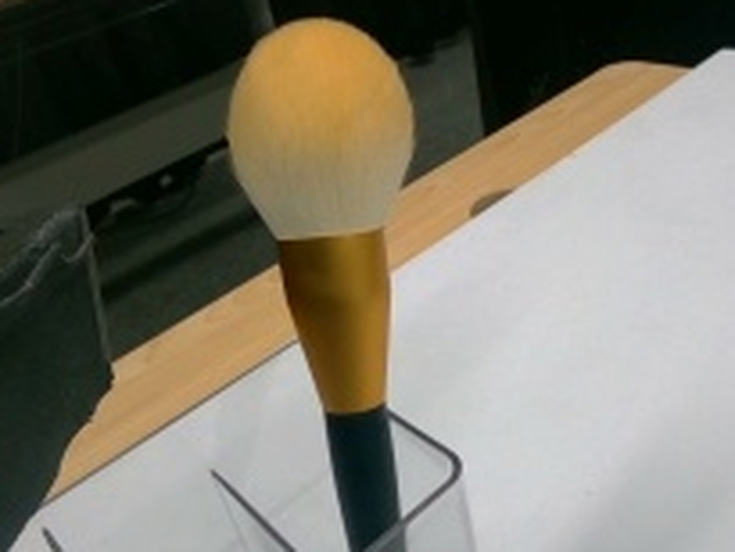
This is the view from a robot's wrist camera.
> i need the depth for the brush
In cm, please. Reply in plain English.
It's about 18.0 cm away.
